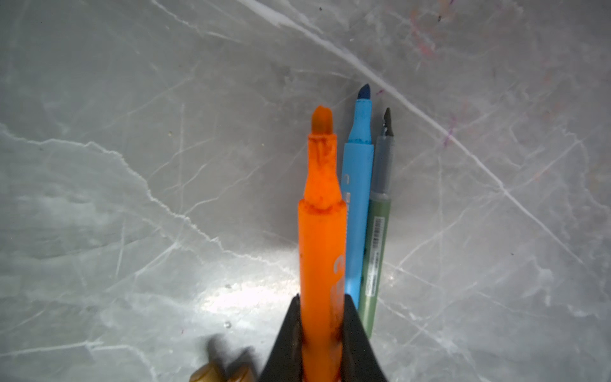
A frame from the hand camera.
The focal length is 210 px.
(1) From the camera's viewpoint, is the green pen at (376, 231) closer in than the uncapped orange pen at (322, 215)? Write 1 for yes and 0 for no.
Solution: 0
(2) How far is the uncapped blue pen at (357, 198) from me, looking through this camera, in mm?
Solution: Roughly 105 mm
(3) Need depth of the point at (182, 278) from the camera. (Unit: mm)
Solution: Roughly 119 mm
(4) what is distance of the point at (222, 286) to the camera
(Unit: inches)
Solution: Roughly 4.8 in
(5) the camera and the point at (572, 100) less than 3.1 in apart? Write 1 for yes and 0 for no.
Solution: 0
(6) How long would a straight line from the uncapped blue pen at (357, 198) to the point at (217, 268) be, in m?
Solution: Roughly 0.086 m
